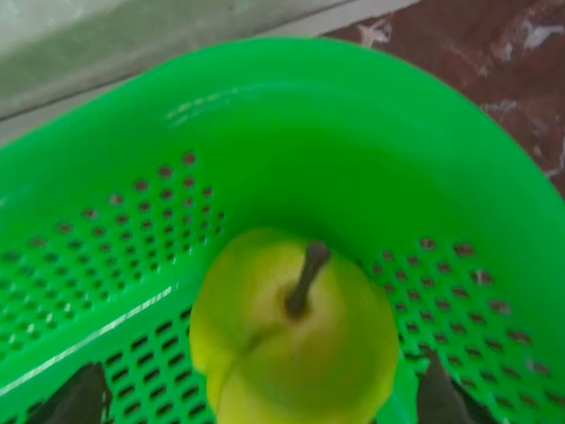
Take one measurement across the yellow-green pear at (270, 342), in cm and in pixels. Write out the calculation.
Real size ≈ 6.5 cm
Edge pixels: (199, 292), (375, 416)
Size in the image = √((375 − 199)² + (416 − 292)²) = 215 px
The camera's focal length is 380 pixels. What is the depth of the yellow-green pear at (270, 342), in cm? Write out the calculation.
Distance from the camera = focal length × real size ÷ size in the image = 380 × 6.5 ÷ 215 = 11.5 cm
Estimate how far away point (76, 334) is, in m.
0.157
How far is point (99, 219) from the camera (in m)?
0.105
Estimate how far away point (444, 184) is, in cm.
8.9
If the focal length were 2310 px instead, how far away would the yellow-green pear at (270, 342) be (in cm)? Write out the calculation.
Distance from the camera = focal length × real size ÷ size in the image = 2310 × 6.5 ÷ 215 = 69.8 cm
